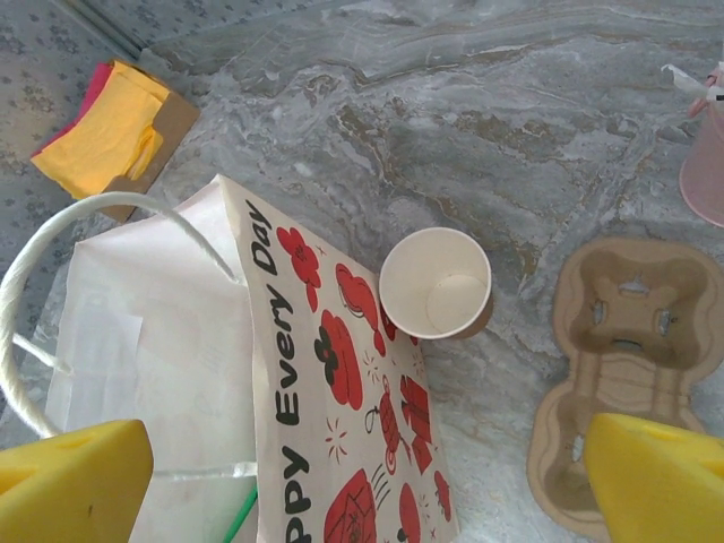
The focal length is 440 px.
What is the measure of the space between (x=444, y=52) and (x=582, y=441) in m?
0.43

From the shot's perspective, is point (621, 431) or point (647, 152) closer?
point (621, 431)

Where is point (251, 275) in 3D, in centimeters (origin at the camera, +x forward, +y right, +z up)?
(19.2, -4.9, -0.1)

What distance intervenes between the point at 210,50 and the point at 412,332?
62.5 cm

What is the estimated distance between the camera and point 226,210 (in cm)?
20.8

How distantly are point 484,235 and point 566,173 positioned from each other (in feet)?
0.31

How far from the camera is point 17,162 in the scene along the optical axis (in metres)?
0.69

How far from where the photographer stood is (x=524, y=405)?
368mm

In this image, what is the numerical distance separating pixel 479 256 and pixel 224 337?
0.21 meters

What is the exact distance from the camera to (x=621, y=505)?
0.08 metres

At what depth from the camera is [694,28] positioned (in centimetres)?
39.9

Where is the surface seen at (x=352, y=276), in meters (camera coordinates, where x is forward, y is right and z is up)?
(0.319, -0.008, -0.003)

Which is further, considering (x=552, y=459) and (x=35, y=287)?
(x=35, y=287)

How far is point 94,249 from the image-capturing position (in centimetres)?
25.3

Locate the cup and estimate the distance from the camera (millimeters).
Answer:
(436, 283), 426 millimeters

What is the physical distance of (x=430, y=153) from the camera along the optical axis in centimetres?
47.8

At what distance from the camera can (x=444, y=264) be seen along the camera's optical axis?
0.40 metres

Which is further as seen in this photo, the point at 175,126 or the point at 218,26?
the point at 218,26
